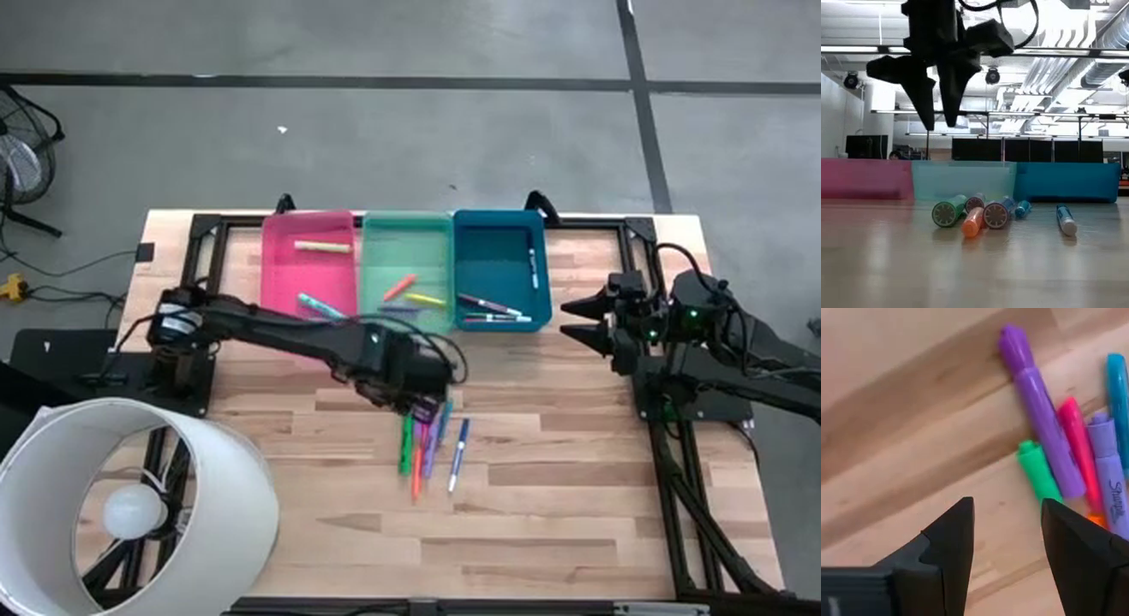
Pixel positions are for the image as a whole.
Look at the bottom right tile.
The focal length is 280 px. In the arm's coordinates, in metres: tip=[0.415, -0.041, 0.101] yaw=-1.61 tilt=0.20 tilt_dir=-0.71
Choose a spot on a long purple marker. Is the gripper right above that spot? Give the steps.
Long purple marker: at (1039, 410)
Going straight down, the gripper lands at: (986, 466)
Error right in the picture ≈ 0.032 m
Error up in the picture ≈ 0.040 m
Picture right, in the arm's axes = (cos(yaw), sin(yaw)) = (cos(-1.61), sin(-1.61)) = (-0.039, -0.999)
Picture up, in the arm's axes = (-sin(yaw), cos(yaw)) = (0.999, -0.039)
Move = error right × picture right + error up × picture up = 0.032 × (-0.039, -0.999) + 0.040 × (0.999, -0.039) = (0.039, -0.034) m
Target = tip + move = (0.415, -0.041) + (0.039, -0.034) = (0.454, -0.075) m
Distance to move = √(0.039² + (-0.034)²) = 0.052 m
Lined up (within 0.02 m)? 0.052 ≥ 0.02, so no
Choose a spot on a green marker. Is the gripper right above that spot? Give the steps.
Green marker: at (1039, 471)
Going straight down, the gripper lands at: (986, 466)
Error right in the picture ≈ 0.034 m
Error up in the picture ≈ -0.001 m
Picture right, in the arm's axes = (cos(yaw), sin(yaw)) = (cos(-1.61), sin(-1.61)) = (-0.039, -0.999)
Picture up, in the arm's axes = (-sin(yaw), cos(yaw)) = (0.999, -0.039)
Move = error right × picture right + error up × picture up = 0.034 × (-0.039, -0.999) + (-0.001) × (0.999, -0.039) = (-0.002, -0.034) m
Target = tip + move = (0.415, -0.041) + (-0.002, -0.034) = (0.413, -0.075) m
Distance to move = √((-0.002)² + (-0.034)²) = 0.034 m
Lined up (within 0.02 m)? 0.034 ≥ 0.02, so no
